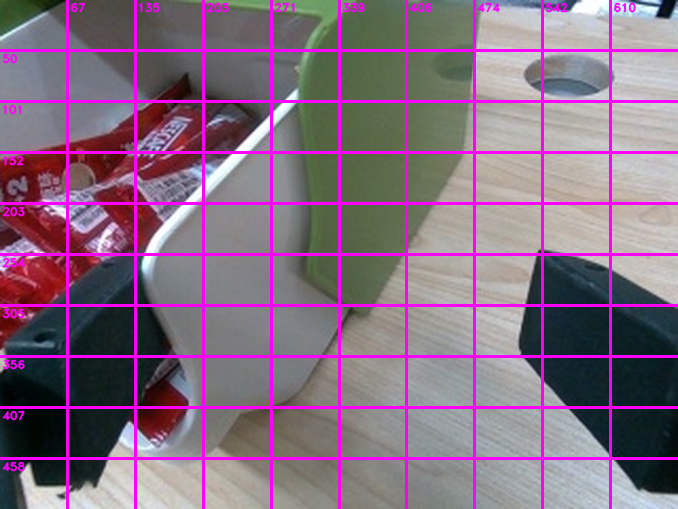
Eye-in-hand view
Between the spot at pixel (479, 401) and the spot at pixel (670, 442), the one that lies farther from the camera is the spot at pixel (479, 401).
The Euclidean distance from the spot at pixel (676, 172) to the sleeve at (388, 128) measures 17.2 cm.
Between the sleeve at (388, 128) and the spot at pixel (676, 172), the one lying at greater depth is the spot at pixel (676, 172).
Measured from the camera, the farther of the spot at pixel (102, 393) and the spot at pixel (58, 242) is the spot at pixel (58, 242).
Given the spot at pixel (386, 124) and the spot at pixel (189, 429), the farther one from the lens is the spot at pixel (386, 124).
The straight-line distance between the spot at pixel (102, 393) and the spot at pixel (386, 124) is 11.7 cm.
